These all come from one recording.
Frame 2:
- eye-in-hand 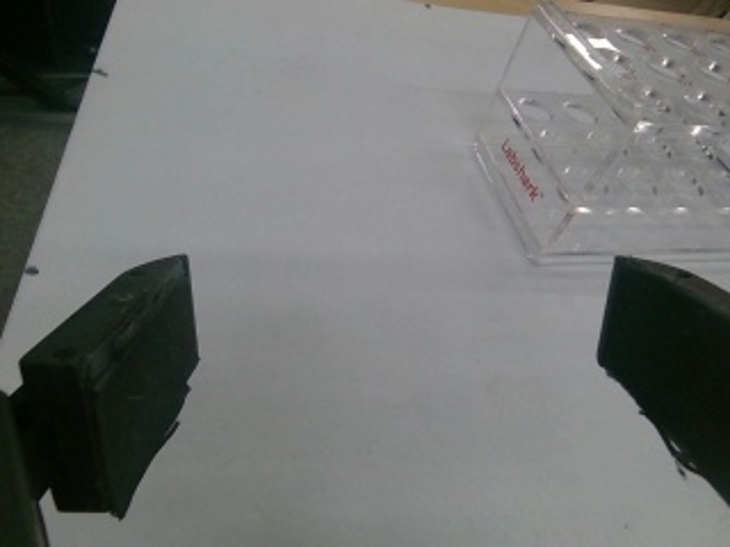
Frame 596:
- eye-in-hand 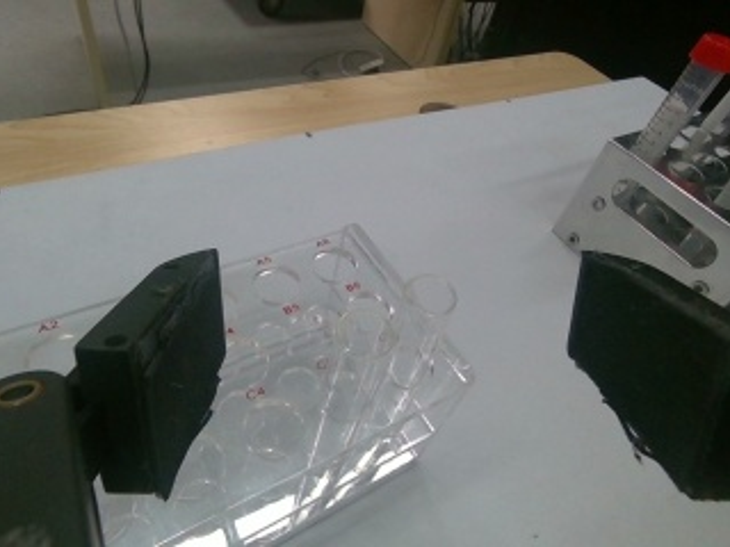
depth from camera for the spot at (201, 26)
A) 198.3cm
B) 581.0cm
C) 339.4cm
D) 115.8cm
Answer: A
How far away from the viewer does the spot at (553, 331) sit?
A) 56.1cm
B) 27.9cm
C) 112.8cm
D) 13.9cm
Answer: B
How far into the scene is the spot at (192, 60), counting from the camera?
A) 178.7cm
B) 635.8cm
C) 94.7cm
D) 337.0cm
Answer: A
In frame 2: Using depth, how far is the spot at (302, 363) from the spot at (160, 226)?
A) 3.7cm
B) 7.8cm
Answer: B
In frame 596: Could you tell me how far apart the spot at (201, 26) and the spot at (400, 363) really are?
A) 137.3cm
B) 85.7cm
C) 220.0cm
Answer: C
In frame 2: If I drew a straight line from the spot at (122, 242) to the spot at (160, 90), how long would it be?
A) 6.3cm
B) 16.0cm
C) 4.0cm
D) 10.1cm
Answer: D
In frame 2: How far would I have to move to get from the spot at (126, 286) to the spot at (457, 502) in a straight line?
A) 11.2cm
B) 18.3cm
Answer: A
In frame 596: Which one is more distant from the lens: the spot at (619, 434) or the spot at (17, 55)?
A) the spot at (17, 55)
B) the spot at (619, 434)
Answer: A
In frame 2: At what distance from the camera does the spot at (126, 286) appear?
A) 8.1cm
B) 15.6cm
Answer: A
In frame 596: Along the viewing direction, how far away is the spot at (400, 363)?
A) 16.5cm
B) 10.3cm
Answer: A
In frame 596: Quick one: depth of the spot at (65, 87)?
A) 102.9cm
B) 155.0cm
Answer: B
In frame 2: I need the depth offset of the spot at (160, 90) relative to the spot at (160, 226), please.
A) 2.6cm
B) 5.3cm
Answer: B
